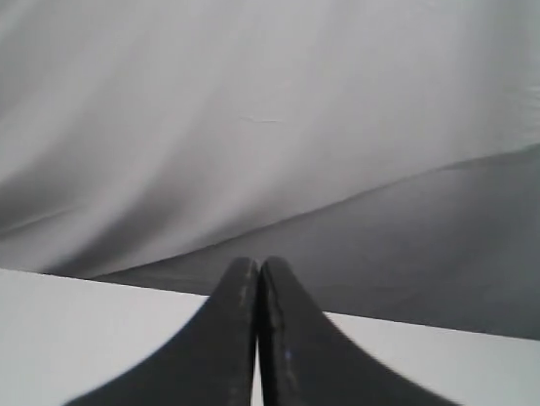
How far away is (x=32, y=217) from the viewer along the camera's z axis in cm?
113.5

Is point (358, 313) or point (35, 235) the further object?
point (35, 235)

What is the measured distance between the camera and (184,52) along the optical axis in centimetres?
79.8

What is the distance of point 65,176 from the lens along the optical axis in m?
1.040

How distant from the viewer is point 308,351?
74mm

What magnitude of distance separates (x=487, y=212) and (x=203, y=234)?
21.33 inches

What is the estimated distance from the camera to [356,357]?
0.240 feet

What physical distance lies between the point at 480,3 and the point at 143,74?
54.5cm

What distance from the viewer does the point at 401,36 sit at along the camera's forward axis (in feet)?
2.243

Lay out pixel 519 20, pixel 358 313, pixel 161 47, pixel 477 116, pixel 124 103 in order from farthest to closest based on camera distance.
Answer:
pixel 358 313
pixel 124 103
pixel 161 47
pixel 477 116
pixel 519 20

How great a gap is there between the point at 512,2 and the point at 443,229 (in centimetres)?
37.4

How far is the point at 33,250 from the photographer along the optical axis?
1189 mm

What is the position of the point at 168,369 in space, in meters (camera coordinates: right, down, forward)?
(-0.014, 0.023, 0.067)

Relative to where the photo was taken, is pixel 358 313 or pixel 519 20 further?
pixel 358 313

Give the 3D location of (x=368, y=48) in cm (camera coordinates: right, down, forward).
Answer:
(14.5, -22.7, 70.6)

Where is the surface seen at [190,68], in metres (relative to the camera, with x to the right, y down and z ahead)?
(-0.136, -0.230, 0.812)

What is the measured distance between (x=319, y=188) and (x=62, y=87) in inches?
21.06

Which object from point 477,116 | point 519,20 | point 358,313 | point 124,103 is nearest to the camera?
point 519,20

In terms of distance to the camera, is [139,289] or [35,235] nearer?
[139,289]

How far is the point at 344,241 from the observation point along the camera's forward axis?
3.017 ft

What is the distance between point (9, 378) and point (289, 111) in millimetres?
581

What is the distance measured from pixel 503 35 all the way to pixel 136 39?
1.861 ft

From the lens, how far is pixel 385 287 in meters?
0.950
